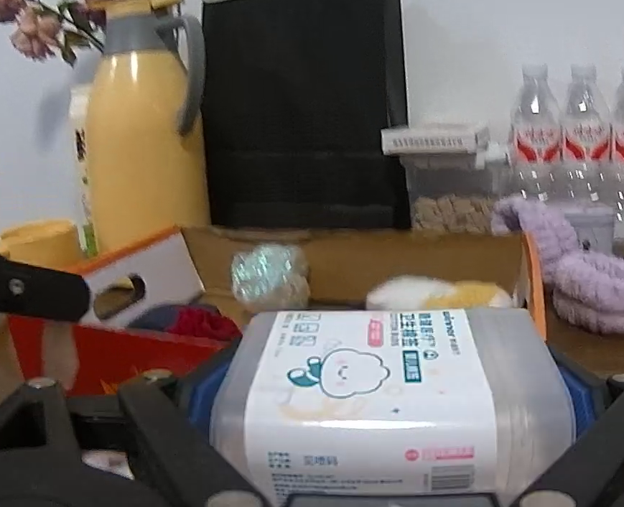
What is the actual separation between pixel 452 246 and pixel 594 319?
133 mm

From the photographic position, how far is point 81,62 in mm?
860

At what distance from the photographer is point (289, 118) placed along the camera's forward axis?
637 mm

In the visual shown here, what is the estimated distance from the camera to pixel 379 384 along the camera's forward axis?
97 millimetres

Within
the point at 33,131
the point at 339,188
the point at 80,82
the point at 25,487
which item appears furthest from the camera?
the point at 33,131

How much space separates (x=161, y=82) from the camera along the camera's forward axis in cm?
54.1

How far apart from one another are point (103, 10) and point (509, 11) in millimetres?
521

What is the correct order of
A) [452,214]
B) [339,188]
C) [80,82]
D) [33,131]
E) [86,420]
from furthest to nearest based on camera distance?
[33,131] > [80,82] > [339,188] > [452,214] > [86,420]

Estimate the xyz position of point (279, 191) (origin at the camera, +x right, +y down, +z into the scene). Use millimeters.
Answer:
(-41, -76, 658)

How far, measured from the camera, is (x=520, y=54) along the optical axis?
2.021 ft

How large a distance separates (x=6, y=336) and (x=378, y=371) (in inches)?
18.81

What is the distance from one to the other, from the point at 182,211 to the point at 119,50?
194 mm

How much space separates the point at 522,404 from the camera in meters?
0.088

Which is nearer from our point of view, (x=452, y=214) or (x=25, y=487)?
(x=25, y=487)

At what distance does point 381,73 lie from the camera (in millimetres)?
569

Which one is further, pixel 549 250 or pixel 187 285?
pixel 187 285

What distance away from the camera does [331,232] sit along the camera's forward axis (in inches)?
18.50

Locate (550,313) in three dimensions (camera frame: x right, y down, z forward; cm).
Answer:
(20.3, 5.4, 42.5)

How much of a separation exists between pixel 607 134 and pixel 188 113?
0.486 metres

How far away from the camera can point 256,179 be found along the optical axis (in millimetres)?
668

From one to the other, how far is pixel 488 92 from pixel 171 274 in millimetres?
453

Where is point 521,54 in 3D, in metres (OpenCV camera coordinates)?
(0.266, -0.257, 0.617)

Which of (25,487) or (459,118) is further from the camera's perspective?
(459,118)
